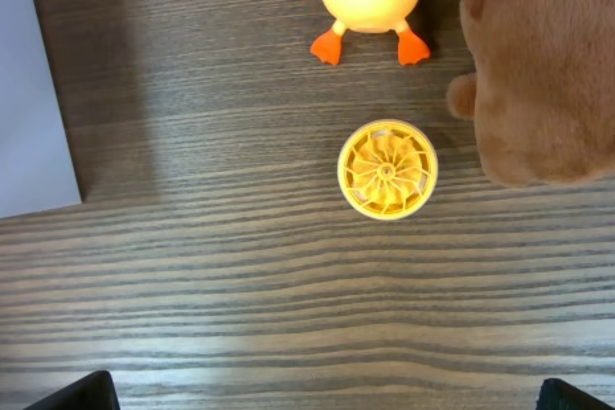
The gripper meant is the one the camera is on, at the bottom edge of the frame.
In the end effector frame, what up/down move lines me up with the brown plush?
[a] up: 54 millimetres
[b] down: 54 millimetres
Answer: [a]
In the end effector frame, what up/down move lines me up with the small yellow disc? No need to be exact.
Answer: up: 17 millimetres
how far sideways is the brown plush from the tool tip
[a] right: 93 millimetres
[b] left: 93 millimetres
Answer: [a]
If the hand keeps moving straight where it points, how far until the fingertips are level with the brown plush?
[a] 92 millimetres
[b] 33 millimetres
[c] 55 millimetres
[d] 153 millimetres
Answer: [a]
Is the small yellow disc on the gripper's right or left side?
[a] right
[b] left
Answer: [a]
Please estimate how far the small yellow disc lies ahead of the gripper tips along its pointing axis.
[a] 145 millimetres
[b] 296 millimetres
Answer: [a]
